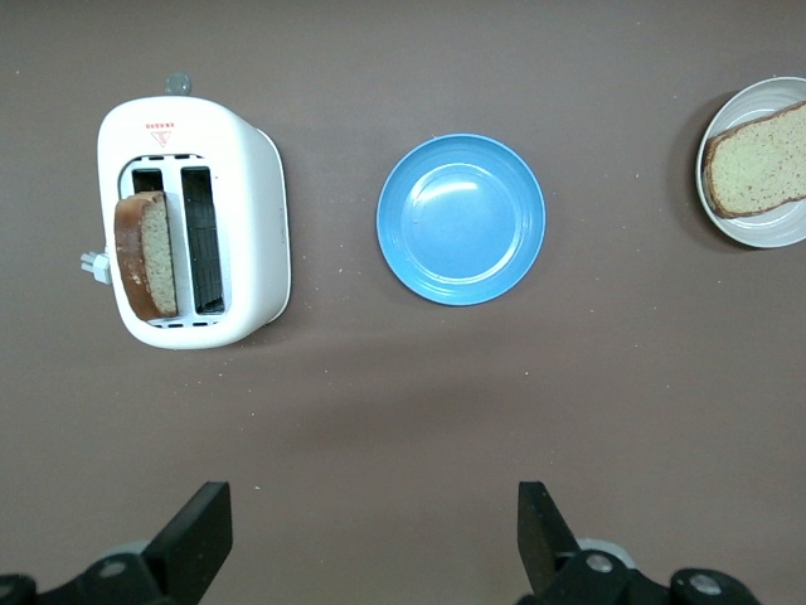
Question: How far in the gripper's pointing direction does the toaster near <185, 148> lie beyond the fingertips?
Answer: 0.27 meters more.

Question: How far in the gripper's pointing direction does the slice near <141, 214> lie beyond the fingertips?
Answer: 0.22 meters more.

Question: How far to the side of the end effector does the slice near <141, 214> lie?
Answer: My estimate is 0.20 meters left.

Question: Wrist camera view: which way, up or down, to aim the gripper at the toaster?
Answer: Nudge it up.

Question: Robot, how far up or down in your own frame do you need to shift to line up with the slice near <141, 214>?
Answer: You need 0.12 meters up.

Question: How much lateral travel brings the tool tip in line with the toaster?
Answer: It's 0.18 meters left.

